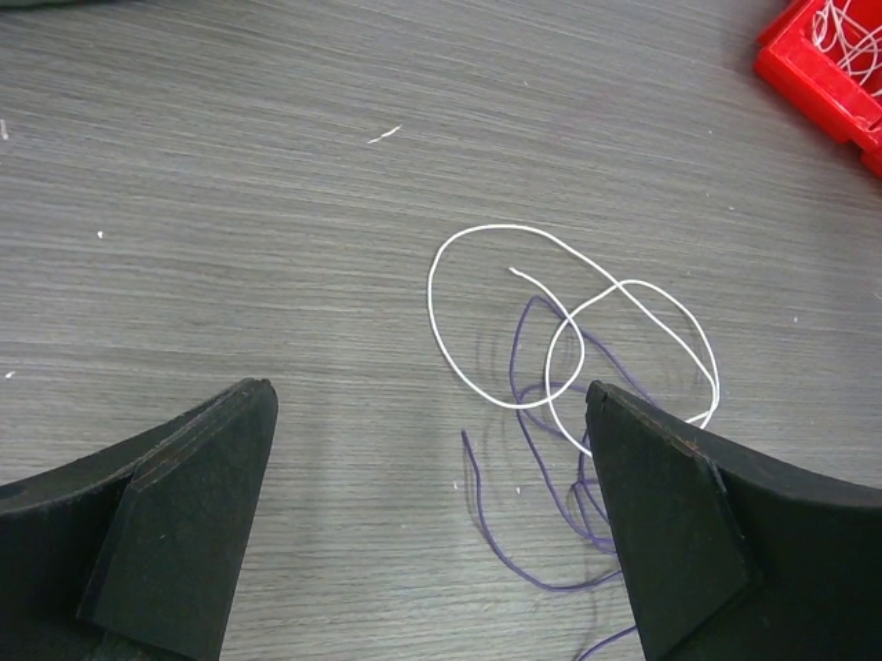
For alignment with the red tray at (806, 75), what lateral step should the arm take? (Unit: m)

0.28 to the right

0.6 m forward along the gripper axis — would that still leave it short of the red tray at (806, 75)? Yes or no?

no

